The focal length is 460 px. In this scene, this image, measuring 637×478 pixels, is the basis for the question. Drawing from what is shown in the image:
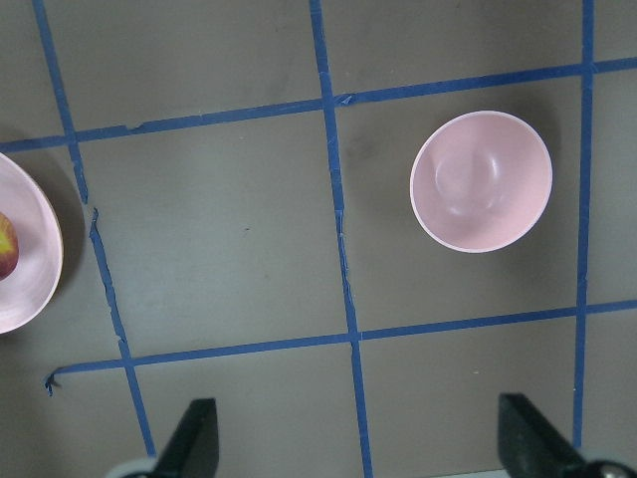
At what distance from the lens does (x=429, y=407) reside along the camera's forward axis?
0.506m

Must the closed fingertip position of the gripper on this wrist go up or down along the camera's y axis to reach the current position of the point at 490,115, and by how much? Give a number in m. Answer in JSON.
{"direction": "up", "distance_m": 0.160}

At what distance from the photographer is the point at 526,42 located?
0.408 meters

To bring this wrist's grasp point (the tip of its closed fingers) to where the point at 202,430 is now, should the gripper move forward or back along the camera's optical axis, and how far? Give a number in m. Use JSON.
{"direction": "back", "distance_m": 0.033}

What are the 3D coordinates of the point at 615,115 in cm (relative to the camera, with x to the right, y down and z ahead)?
(27.3, -11.6, 42.4)

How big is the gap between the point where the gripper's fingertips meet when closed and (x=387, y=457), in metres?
0.414

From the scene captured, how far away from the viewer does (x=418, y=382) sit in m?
0.498

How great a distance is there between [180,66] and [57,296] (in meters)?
0.263

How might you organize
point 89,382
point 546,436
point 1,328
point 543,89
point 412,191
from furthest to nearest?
1. point 89,382
2. point 1,328
3. point 543,89
4. point 412,191
5. point 546,436

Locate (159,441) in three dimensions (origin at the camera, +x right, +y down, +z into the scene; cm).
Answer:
(-18.0, 22.6, 51.8)

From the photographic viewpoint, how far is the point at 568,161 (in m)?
0.437

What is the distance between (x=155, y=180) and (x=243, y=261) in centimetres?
11.4

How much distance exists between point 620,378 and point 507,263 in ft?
0.621

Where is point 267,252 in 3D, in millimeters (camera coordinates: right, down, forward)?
(-52, 12, 460)

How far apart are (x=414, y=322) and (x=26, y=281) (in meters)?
0.394

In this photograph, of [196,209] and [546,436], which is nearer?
[546,436]

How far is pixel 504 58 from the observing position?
0.412m

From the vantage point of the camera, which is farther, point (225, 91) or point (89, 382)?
point (89, 382)

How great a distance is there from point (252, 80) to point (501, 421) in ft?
1.177

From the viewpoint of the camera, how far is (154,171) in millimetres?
438

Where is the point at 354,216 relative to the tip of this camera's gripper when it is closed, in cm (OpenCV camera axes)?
(2.2, -8.1, 29.0)

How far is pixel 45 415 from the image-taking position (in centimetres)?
51.0

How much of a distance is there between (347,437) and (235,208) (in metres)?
0.284

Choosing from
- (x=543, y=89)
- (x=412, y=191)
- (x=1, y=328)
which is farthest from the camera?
(x=1, y=328)

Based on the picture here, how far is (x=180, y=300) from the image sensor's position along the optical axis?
473mm

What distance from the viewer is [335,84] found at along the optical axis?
418 mm
